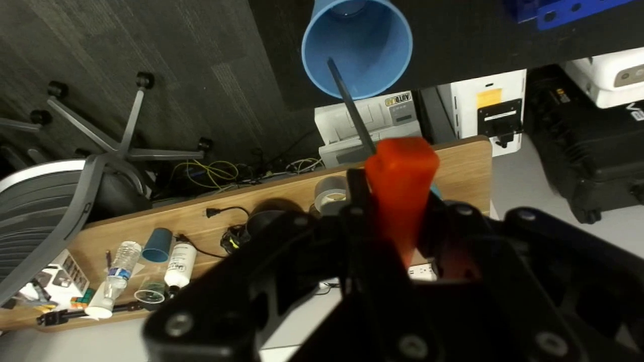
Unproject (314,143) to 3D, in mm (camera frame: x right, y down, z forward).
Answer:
(-36, -167, 1598)

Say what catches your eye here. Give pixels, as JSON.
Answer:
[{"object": "cup", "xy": [372, 56]}]

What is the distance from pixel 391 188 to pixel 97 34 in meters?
1.523

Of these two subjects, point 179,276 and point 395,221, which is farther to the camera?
point 179,276

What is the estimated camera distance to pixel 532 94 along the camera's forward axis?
1.267 meters

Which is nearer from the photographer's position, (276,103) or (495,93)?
(495,93)

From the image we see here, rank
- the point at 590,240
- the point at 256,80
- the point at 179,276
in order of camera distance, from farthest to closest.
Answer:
the point at 256,80, the point at 179,276, the point at 590,240

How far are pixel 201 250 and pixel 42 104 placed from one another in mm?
1004

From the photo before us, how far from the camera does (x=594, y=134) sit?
43.34 inches

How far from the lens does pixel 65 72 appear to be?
140.1cm

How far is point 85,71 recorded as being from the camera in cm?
140.0

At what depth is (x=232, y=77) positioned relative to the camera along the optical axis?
1407 mm

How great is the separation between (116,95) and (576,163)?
1647mm

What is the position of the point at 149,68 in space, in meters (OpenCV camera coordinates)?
(-0.651, -0.426, 1.387)

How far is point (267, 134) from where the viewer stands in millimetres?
1577

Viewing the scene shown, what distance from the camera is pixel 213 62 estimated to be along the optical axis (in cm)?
136.7

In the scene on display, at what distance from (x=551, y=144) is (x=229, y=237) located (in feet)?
3.495

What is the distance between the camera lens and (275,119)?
1530 millimetres
